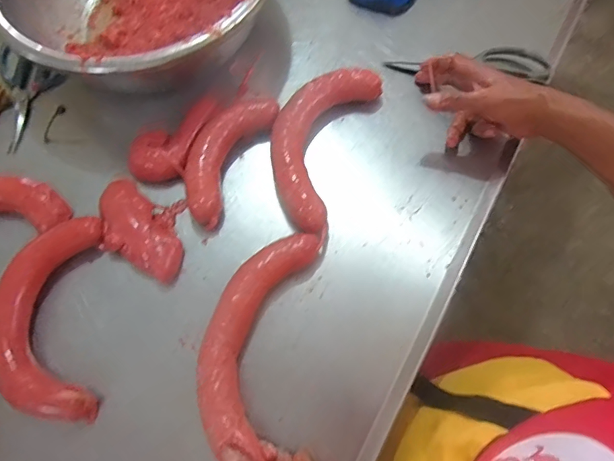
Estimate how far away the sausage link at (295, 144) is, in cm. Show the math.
Endpoints: (364, 68), (296, 229)
Real size ≈ 21.1 cm
Apparent size = √((364 − 296)² + (229 − 68)²) = 175 px
Focal length ≈ 440 px
Depth = focal length × real size ÷ apparent size = 440 × 21.1 ÷ 175 = 53.1 cm
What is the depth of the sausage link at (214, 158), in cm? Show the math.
Endpoints: (268, 99), (200, 225)
Real size ≈ 17.3 cm
Apparent size = √((268 − 200)² + (225 − 99)²) = 143 px
Depth = focal length × real size ÷ apparent size = 440 × 17.3 ÷ 143 = 53.2 cm
